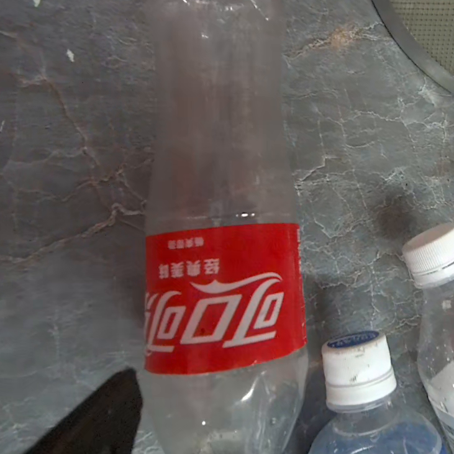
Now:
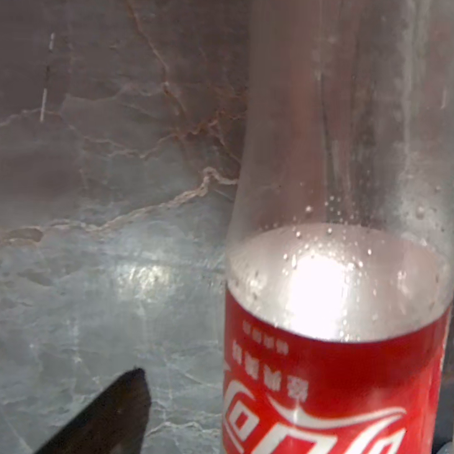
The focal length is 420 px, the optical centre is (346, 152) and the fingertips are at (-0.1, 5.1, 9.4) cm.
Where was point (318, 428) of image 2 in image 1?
[228, 290]
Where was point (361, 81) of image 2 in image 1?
[225, 117]
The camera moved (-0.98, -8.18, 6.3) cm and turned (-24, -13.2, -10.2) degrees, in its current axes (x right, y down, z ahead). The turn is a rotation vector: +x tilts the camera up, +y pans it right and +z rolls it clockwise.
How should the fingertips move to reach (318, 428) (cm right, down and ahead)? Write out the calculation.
Same point in image 1: (228, 290)
Lens distortion: small
Corrected for the turn = (228, 290) rotated by (24, 13.2, 10.2) degrees = (325, 95)
Shift in y = 95 - 428 = -333 px
Pixels from centre = 95 - 152 = -57 px
Depth = (focal length * move down - pixels from centre * move ahead) / shift = (420 * (-8.18) - (-57) * 6.3) / (-333) = (-3435.6 - (-359.1)) / (-333) = -3076.5 / (-333) = 9.2 cm
Right of the camera ≈ -0.6 cm
Down from the camera ≈ 5.7 cm
From the fingertips = (right, down, depth) - fingertips = (-0.6, 5.7, 9.2) - (-0.1, 5.1, 9.4) = (-0.5, 0.6, -0.2) cm
Between the fingers? yes
